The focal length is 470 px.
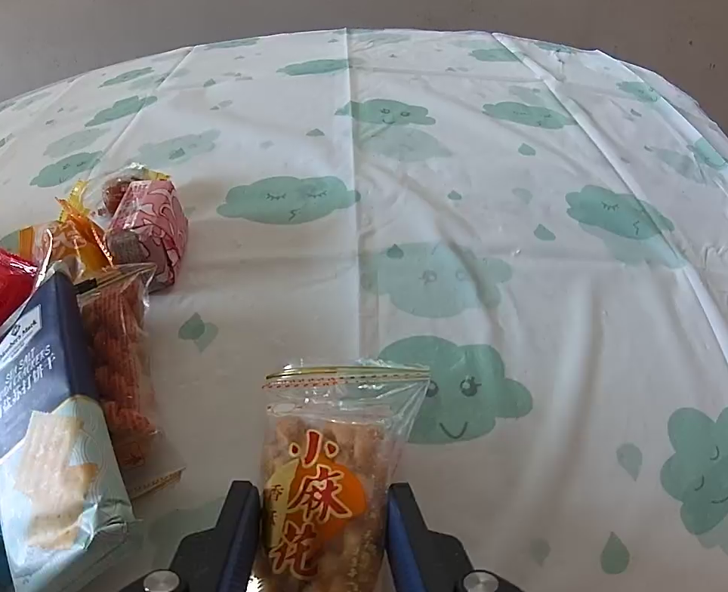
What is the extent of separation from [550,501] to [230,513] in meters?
0.100

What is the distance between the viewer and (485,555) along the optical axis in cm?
12.0

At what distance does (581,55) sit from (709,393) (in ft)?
1.507

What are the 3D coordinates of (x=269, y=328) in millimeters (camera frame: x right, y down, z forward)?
(-37, 12, 179)

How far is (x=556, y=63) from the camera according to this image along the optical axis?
419mm

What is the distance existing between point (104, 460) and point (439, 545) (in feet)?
0.298

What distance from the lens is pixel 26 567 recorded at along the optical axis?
9.0 cm

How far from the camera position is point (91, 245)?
183 millimetres

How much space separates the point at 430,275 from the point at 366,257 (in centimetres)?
2.9

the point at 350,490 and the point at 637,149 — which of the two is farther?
the point at 637,149

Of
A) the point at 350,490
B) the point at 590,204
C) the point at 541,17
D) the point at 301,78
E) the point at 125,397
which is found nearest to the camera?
the point at 350,490

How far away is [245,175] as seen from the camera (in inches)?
10.12

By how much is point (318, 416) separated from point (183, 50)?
1.725 feet

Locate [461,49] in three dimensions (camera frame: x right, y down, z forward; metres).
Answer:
(0.104, -0.258, 0.427)

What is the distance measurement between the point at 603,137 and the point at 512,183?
0.124 meters

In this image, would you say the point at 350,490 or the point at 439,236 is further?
the point at 439,236

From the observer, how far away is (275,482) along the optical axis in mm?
110

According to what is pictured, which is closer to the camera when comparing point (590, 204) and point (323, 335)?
point (323, 335)

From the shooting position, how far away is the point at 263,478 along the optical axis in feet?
0.373

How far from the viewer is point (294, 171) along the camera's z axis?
257 mm

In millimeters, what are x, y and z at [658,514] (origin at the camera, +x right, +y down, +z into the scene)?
(105, 69, 125)

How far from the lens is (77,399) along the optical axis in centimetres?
11.5

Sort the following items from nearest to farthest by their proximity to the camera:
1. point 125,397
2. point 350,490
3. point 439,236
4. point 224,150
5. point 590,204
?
point 350,490
point 125,397
point 439,236
point 590,204
point 224,150
